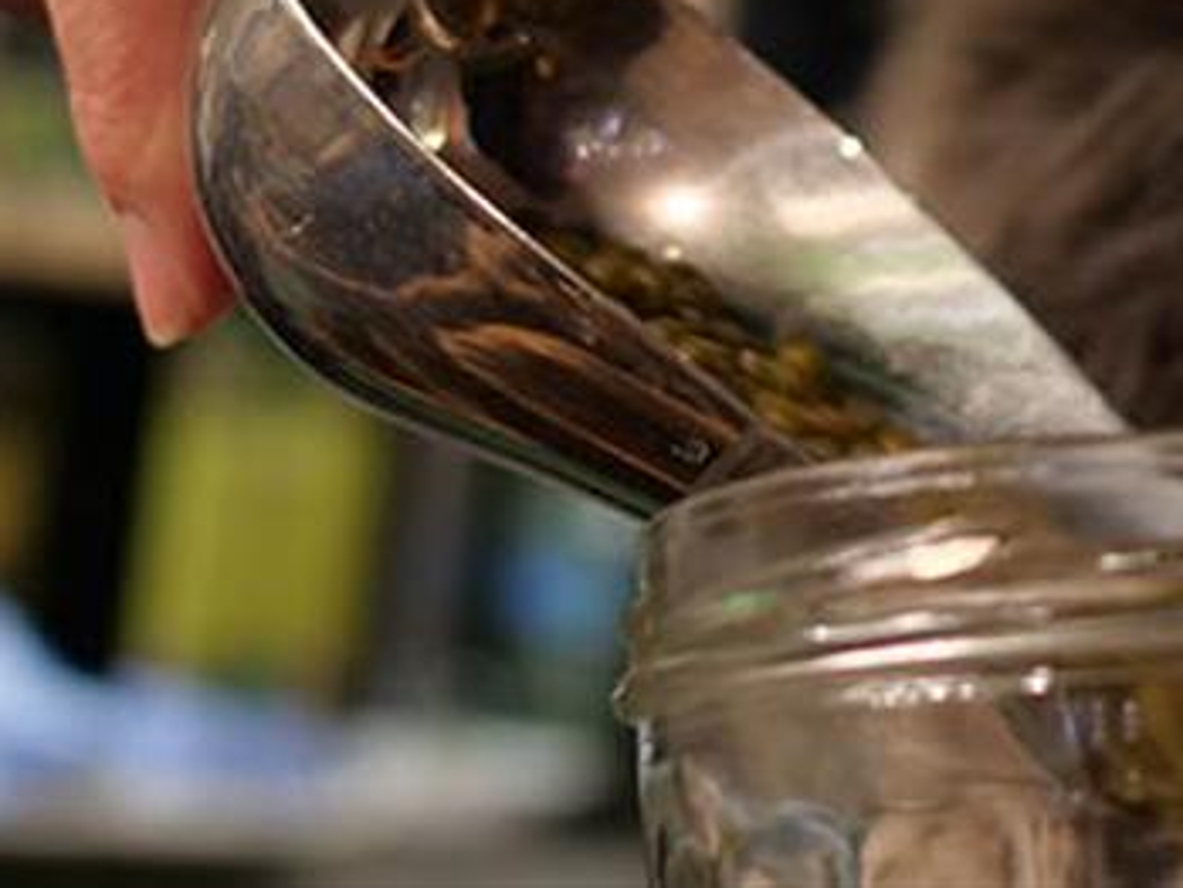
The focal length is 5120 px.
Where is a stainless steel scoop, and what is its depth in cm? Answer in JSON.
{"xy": [550, 174], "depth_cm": 38.1}
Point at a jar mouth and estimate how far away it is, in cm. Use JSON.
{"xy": [1137, 560], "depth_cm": 34.1}
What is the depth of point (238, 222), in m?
0.37
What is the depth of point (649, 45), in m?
0.40
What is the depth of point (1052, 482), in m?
0.34
